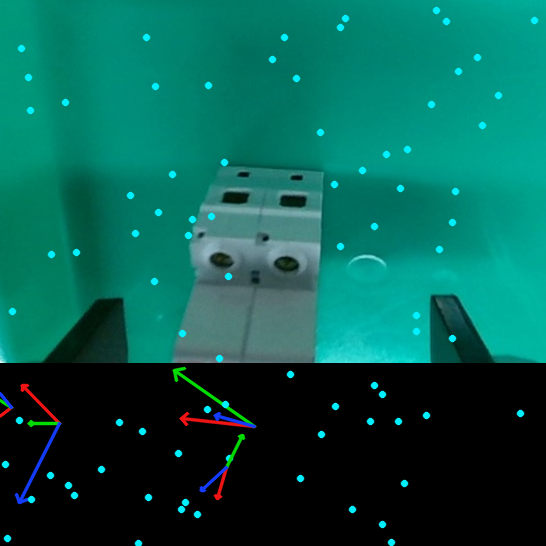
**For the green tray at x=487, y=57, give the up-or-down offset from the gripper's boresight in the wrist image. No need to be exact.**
I'd say 0.08m up.

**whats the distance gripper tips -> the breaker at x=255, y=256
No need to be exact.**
That's about 0.03m.

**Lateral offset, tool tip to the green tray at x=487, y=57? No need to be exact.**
Roughly 0.06m to the right for the green tray at x=487, y=57.

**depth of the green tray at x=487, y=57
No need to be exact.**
0.16m.

